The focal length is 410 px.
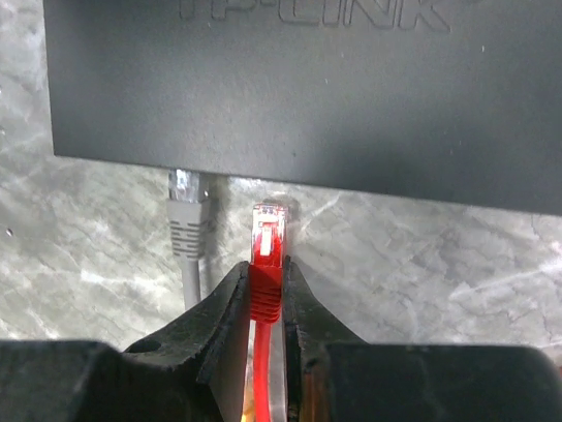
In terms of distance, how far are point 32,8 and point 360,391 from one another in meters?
0.179

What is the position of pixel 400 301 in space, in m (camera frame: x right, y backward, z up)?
(0.044, -0.149, -0.033)

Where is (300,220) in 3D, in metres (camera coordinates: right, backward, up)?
(0.007, -0.150, -0.004)

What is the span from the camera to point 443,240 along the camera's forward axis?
0.141 m

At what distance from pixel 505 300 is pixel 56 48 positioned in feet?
0.564

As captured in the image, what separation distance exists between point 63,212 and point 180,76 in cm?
8.6

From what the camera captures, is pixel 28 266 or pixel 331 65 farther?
pixel 28 266

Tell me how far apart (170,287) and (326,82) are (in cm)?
10.3

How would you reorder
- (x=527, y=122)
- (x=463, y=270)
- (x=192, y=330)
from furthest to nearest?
1. (x=463, y=270)
2. (x=527, y=122)
3. (x=192, y=330)

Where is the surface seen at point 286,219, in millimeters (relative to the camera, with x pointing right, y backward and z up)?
(2, -145, -3)

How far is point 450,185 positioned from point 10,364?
11.4 centimetres

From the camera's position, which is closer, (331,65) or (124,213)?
(331,65)

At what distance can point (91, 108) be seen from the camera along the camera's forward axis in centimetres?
13.2

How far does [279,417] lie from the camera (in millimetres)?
173

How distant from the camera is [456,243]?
14.1 centimetres

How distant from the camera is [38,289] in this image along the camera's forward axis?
18.1cm

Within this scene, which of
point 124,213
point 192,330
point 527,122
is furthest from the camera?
point 124,213

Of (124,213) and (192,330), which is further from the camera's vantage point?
(124,213)

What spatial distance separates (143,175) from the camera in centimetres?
15.8

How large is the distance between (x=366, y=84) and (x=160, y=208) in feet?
0.299

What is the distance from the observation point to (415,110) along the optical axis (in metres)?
0.114

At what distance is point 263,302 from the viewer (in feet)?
0.475

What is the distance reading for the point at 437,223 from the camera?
140mm
